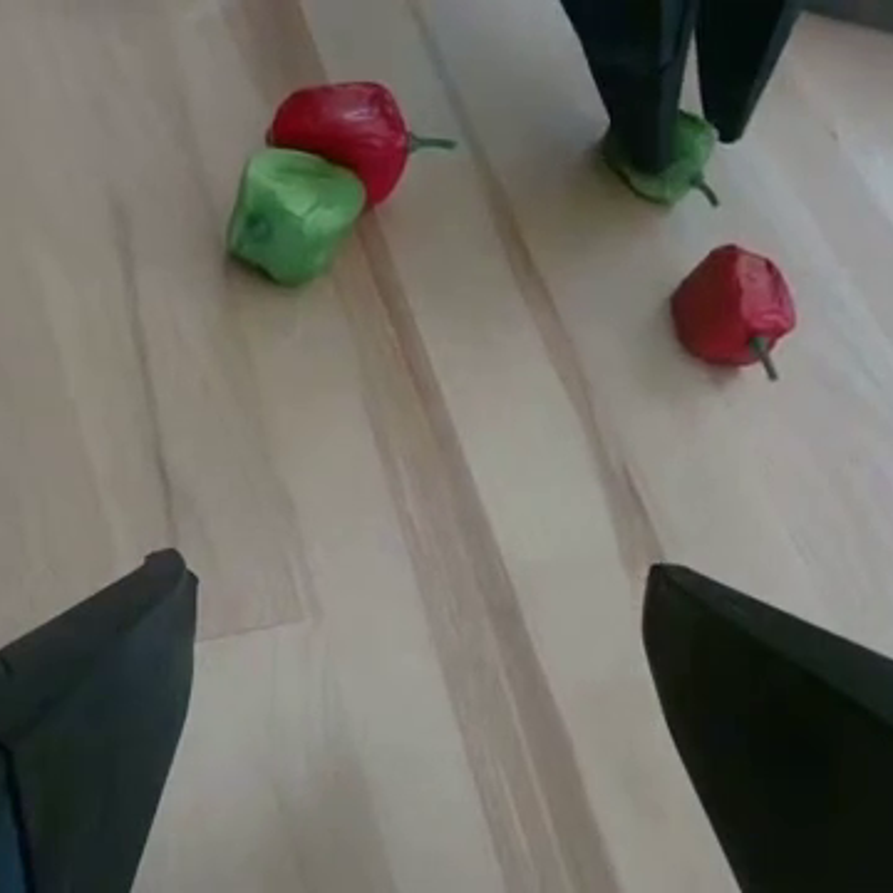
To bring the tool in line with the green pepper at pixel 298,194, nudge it left.
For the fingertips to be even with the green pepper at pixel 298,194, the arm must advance 10.1 centimetres.
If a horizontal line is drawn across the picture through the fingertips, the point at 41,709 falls below it.
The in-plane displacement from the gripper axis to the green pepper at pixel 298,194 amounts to 2.5 centimetres left and 4.6 centimetres up.
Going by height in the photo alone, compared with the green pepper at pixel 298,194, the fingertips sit lower.
